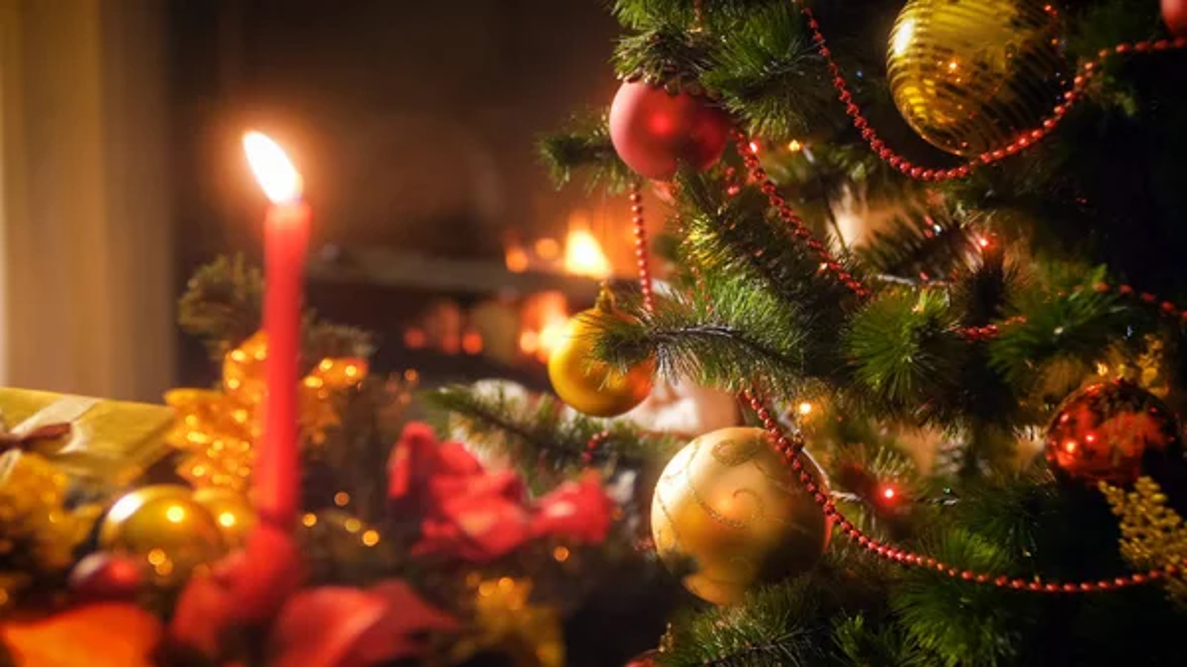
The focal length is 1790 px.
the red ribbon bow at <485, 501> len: 10.6 centimeters
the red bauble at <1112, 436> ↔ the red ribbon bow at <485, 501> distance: 31.6 centimeters
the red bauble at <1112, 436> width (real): 6.6 centimeters
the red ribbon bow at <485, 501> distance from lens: 80.0 centimeters
